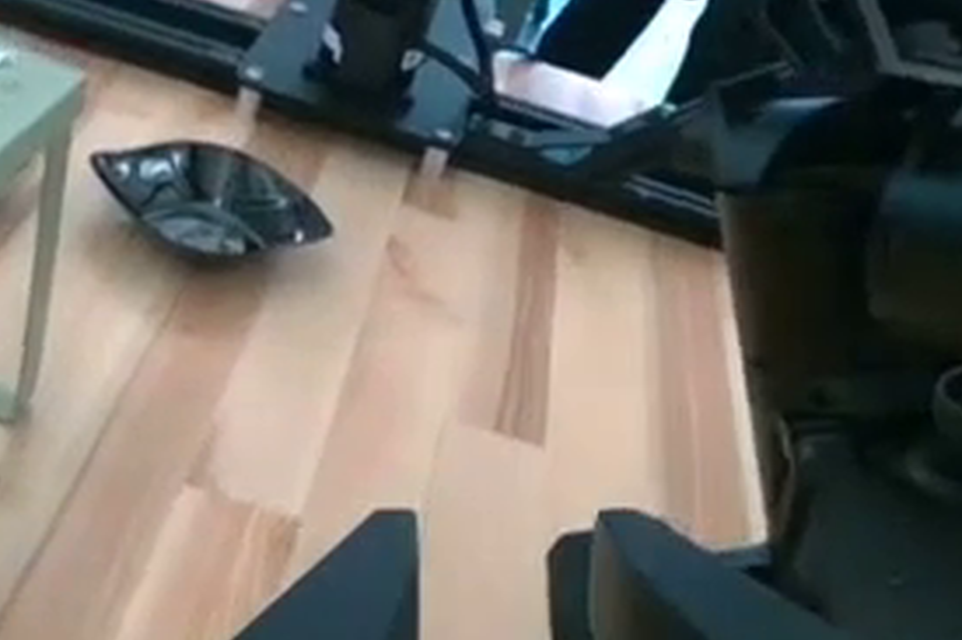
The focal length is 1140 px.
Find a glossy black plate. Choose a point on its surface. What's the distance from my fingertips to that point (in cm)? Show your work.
Where the fingertips would meet: at (515, 569), depth ≈ 11.0 cm
Glossy black plate: at (211, 201), depth ≈ 51.3 cm
Forward = object depth − fingertip depth = 51.3 − 11.0 = 40.3 cm
Right of the fingertips ≈ -10.0 cm
Down from the fingertips ≈ -9.6 cm
Distance = √(forward² + right² + down²) = √(40.3² + (-10.0)² + (-9.6)²) = 42.6 cm
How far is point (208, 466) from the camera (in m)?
0.414
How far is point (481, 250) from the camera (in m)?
0.580
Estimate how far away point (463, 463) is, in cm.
45.4
